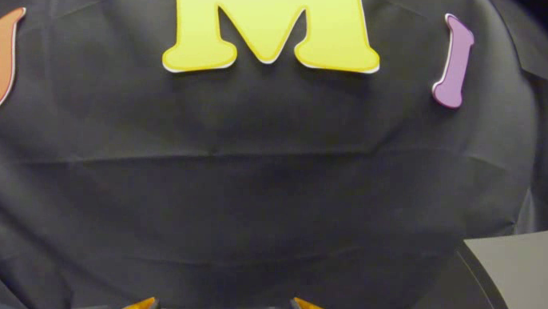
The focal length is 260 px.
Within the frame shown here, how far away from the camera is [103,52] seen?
364 millimetres

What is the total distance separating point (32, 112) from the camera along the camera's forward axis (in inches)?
14.80

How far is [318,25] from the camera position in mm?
386

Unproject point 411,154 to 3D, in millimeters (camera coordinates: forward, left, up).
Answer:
(563, -325, 17)

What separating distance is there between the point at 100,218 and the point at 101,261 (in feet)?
0.665

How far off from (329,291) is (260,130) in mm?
625

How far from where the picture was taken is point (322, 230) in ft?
1.974

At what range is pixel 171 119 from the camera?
433 millimetres

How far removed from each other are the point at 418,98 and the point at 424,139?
0.120m

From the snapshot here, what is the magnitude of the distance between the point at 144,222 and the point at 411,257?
78.4cm

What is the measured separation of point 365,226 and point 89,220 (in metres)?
0.698

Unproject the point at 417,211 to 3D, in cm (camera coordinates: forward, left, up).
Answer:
(63.2, -40.1, -15.1)

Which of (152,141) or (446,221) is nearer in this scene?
(152,141)

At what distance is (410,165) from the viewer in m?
0.575

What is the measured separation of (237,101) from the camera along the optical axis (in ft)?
1.428

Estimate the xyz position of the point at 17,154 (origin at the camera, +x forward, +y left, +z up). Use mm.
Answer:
(399, 589, 52)

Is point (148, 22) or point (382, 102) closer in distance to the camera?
point (148, 22)

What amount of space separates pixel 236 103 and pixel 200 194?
224 mm

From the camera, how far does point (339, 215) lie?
0.590 metres

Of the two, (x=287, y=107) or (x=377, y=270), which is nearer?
(x=287, y=107)

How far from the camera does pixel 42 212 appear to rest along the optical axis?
471mm

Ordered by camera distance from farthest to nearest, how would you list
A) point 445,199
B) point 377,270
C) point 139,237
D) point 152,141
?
point 377,270 > point 445,199 > point 139,237 > point 152,141

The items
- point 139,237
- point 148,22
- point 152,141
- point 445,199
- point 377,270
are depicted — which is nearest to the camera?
point 148,22
